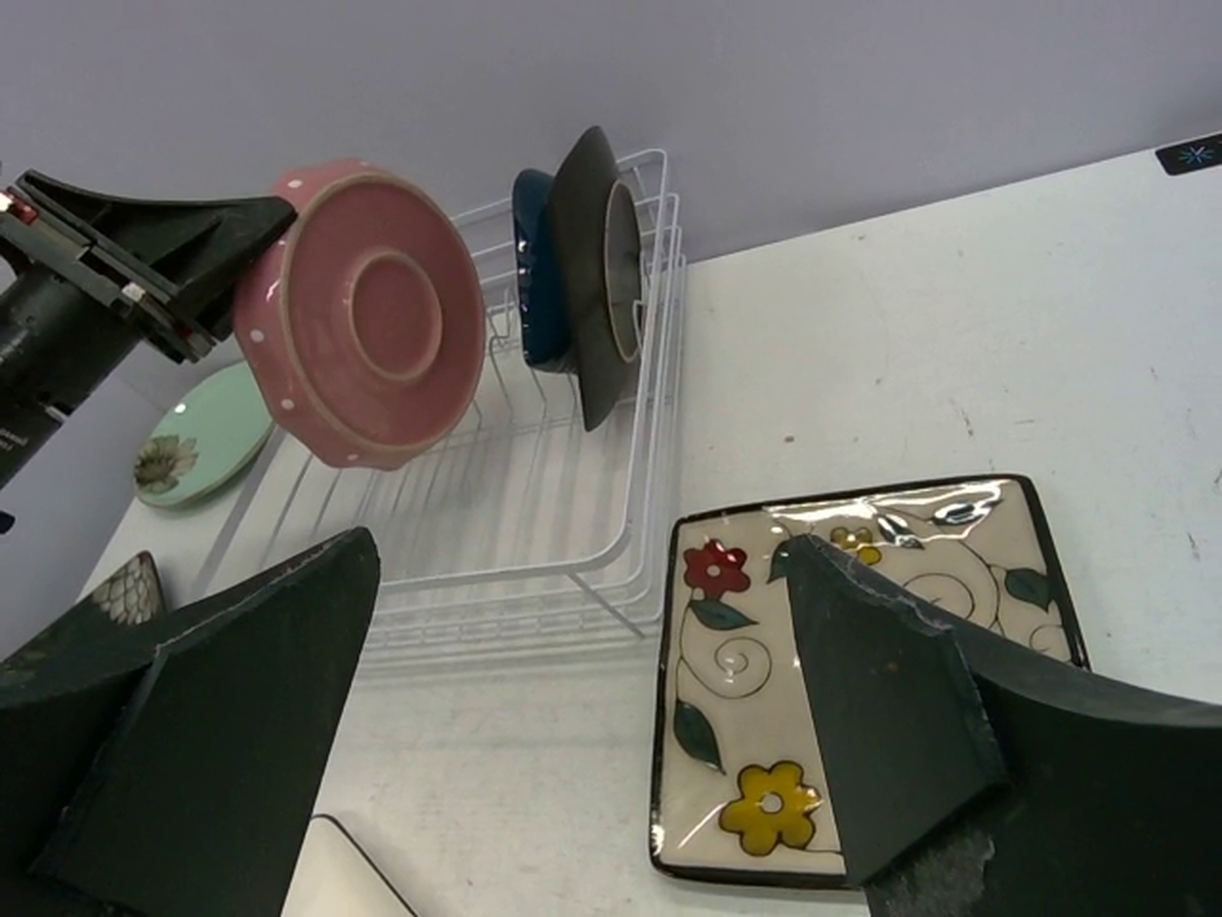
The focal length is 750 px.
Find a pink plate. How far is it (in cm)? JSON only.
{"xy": [358, 316], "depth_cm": 43.9}
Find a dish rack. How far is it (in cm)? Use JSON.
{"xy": [520, 535], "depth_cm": 55.7}
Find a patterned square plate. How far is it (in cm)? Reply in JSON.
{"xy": [745, 812], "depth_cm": 37.1}
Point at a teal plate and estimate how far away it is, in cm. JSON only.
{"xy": [218, 428], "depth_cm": 81.0}
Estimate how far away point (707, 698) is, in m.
0.414
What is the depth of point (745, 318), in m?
0.601
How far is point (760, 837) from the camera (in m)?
0.361
